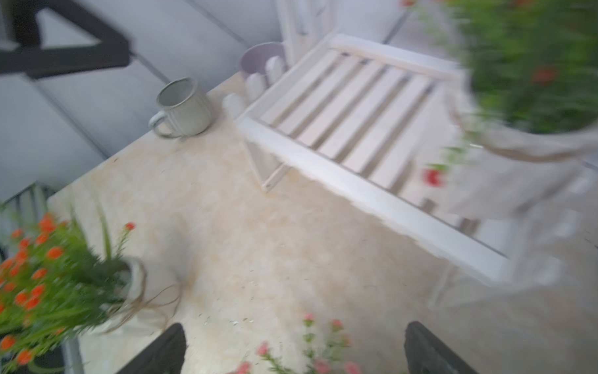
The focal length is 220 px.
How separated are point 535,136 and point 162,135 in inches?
20.45

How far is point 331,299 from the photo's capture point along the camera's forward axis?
0.923ft

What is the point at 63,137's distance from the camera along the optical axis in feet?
1.522

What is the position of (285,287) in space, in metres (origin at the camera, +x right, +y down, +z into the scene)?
(-0.018, 0.130, 0.298)

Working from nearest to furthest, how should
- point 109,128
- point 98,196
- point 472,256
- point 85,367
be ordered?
1. point 472,256
2. point 85,367
3. point 98,196
4. point 109,128

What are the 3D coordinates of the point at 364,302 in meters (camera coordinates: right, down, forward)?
(0.083, 0.137, 0.274)

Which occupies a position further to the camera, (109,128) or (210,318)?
(109,128)

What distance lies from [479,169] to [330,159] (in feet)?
0.386

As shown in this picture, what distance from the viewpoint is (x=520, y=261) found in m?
0.152

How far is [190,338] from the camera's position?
0.926ft

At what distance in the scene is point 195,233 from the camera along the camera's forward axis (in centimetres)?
36.3

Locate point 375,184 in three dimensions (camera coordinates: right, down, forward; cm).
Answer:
(7.1, -0.2, 20.8)

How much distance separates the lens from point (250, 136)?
259 mm

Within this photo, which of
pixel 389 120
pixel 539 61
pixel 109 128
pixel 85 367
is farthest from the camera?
pixel 109 128

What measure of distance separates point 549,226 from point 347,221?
0.678 feet

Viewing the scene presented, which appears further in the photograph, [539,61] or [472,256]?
[472,256]

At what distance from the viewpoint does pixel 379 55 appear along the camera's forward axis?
0.301m

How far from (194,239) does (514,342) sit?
0.431 m

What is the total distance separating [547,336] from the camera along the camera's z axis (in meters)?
0.230

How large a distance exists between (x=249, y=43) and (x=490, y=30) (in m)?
0.595

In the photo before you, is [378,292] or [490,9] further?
[378,292]

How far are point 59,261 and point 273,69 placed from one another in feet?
0.912

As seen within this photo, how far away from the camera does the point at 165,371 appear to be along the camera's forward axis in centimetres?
7.4
